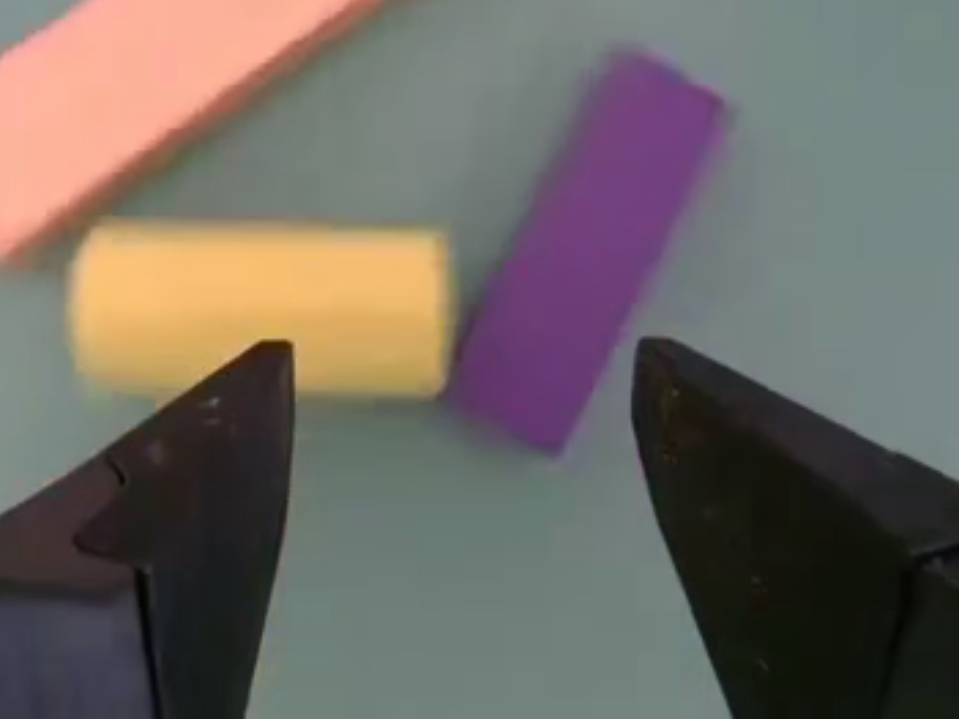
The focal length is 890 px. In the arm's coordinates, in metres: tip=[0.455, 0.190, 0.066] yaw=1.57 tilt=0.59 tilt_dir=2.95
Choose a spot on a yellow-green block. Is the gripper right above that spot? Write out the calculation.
Yellow-green block: at (260, 307)
Going straight down, the gripper lands at: (397, 407)
Error right in the picture ≈ -0.025 m
Error up in the picture ≈ 0.015 m
Picture right, in the arm's axes = (cos(yaw), sin(yaw)) = (cos(1.57), sin(1.57)) = (0.001, 1.000)
Picture up, in the arm's axes = (-sin(yaw), cos(yaw)) = (-1.000, 0.001)
Move = error right × picture right + error up × picture up = -0.025 × (0.001, 1.000) + 0.015 × (-1.000, 0.001) = (-0.015, -0.025) m
Goal = tip + move = (0.455, 0.190) + (-0.015, -0.025) = (0.440, 0.165) m
Length of the move = √((-0.015)² + (-0.025)²) = 0.029 m
Lined up (within 0.02 m)? 0.029 ≥ 0.02, so no
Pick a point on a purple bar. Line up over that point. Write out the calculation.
Purple bar: at (591, 244)
Going straight down, the gripper lands at: (397, 407)
Error right in the picture ≈ 0.033 m
Error up in the picture ≈ 0.029 m
Picture right, in the arm's axes = (cos(yaw), sin(yaw)) = (cos(1.57), sin(1.57)) = (0.001, 1.000)
Picture up, in the arm's axes = (-sin(yaw), cos(yaw)) = (-1.000, 0.001)
Move = error right × picture right + error up × picture up = 0.033 × (0.001, 1.000) + 0.029 × (-1.000, 0.001) = (-0.029, 0.033) m
Goal = tip + move = (0.455, 0.190) + (-0.029, 0.033) = (0.426, 0.223) m
Length of the move = √((-0.029)² + 0.033²) = 0.044 m
Already lined up (within 0.02 m)? 0.044 ≥ 0.02, so no
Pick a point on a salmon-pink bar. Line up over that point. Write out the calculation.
Salmon-pink bar: at (217, 15)
Going straight down, the gripper lands at: (397, 407)
Error right in the picture ≈ -0.035 m
Error up in the picture ≈ 0.069 m
Picture right, in the arm's axes = (cos(yaw), sin(yaw)) = (cos(1.57), sin(1.57)) = (0.001, 1.000)
Picture up, in the arm's axes = (-sin(yaw), cos(yaw)) = (-1.000, 0.001)
Move = error right × picture right + error up × picture up = -0.035 × (0.001, 1.000) + 0.069 × (-1.000, 0.001) = (-0.069, -0.035) m
Goal = tip + move = (0.455, 0.190) + (-0.069, -0.035) = (0.386, 0.155) m
Length of the move = √((-0.069)² + (-0.035)²) = 0.077 m
Already lined up (within 0.02 m)? 0.077 ≥ 0.02, so no
